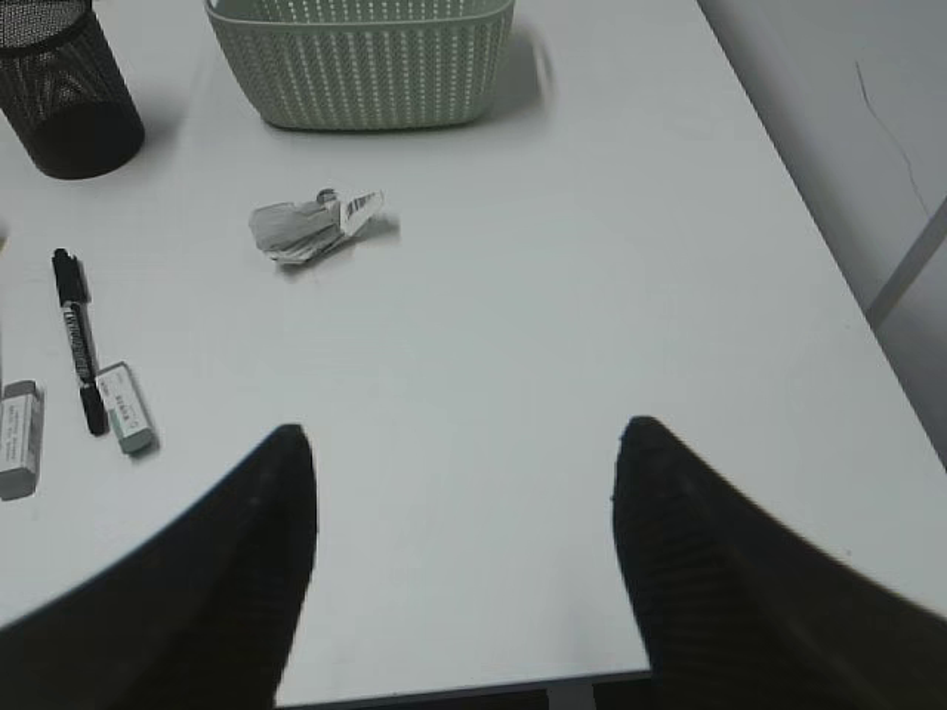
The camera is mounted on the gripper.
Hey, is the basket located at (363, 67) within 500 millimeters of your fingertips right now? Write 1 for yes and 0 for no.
1
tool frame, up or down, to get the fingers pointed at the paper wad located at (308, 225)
down
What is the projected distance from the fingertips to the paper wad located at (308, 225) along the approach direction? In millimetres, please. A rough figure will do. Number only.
311
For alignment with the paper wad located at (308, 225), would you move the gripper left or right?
left
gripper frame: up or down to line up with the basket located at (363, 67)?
up
